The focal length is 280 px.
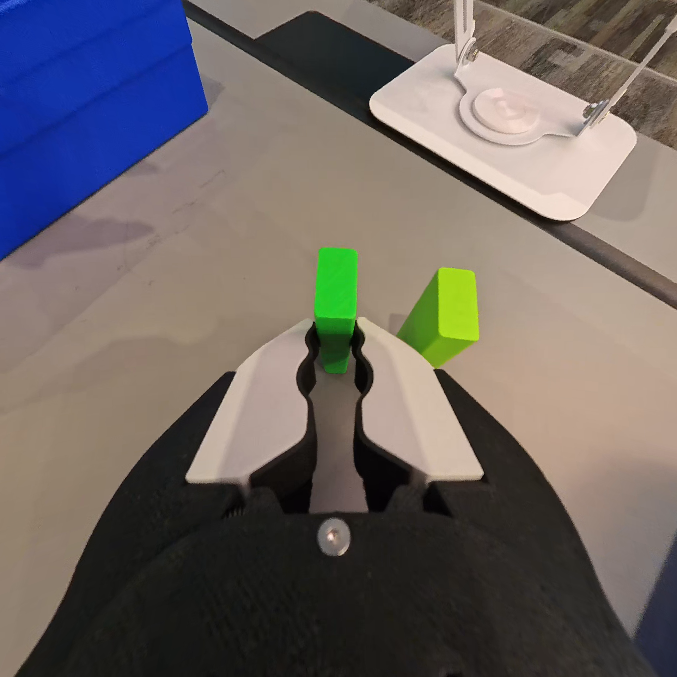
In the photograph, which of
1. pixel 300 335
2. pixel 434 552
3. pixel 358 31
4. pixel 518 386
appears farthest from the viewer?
pixel 358 31

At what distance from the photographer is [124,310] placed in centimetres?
19.8

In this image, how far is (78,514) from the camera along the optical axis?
15.4cm

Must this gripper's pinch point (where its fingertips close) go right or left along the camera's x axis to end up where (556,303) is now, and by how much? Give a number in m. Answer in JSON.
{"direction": "right", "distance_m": 0.163}

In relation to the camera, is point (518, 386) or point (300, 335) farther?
point (518, 386)

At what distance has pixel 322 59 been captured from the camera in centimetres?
31.1

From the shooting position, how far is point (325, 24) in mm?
337

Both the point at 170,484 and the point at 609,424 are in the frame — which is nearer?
the point at 170,484

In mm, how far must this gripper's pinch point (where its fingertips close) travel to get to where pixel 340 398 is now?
57

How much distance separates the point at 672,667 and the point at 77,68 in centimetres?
46.8

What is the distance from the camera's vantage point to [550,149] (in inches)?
10.37

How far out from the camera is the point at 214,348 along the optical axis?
19.0 centimetres

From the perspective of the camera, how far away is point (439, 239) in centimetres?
22.8

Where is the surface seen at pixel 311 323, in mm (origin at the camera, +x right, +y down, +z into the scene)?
(-12, -6, 123)

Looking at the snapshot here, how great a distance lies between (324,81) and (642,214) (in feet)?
1.063

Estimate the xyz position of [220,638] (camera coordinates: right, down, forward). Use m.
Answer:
(-0.016, 0.042, 0.040)

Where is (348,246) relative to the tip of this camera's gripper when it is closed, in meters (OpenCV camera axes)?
(0.010, -0.066, 0.078)

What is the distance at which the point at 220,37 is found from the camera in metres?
0.320

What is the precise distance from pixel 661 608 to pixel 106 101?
456 mm

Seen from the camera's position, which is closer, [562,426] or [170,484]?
[170,484]

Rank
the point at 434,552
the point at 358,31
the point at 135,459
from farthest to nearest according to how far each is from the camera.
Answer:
1. the point at 358,31
2. the point at 135,459
3. the point at 434,552

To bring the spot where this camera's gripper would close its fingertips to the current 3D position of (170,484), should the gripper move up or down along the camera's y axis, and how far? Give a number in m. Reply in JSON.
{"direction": "down", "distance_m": 0.039}

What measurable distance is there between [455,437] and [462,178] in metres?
0.262

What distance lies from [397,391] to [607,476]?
0.175 metres

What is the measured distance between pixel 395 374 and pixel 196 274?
17.9 centimetres

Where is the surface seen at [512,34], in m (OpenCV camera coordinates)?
(1.055, -1.850, 1.726)

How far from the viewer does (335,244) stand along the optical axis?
22.3 cm
